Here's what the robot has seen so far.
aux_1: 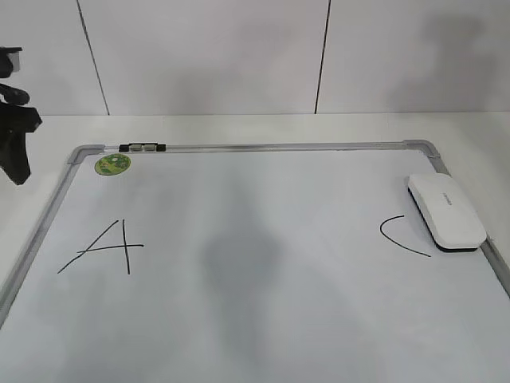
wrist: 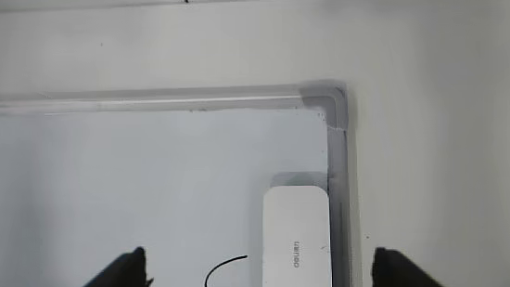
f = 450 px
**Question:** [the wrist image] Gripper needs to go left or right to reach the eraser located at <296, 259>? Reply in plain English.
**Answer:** Right, that's it.

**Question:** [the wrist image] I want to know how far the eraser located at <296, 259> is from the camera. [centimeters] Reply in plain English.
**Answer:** I'd estimate 40.6 centimeters.

